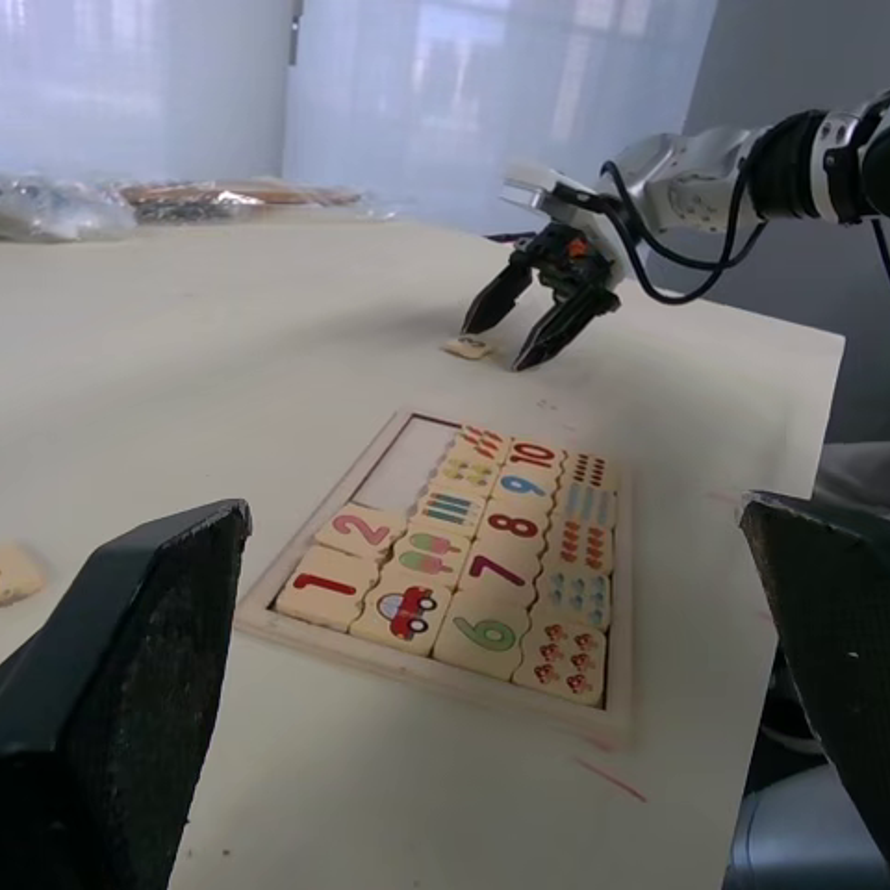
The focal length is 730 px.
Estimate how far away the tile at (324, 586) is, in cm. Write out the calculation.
Physical span ≈ 2.7 cm
Endpoints: (291, 577), (363, 598)
Apparent span = √((363 − 291)² + (598 − 577)²) = 75 px
Depth = focal length × physical span ÷ apparent span = 730 × 2.7 ÷ 75 = 26.3 cm
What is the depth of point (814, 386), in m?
0.58
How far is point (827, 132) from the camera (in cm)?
41.4
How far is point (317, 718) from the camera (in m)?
0.21
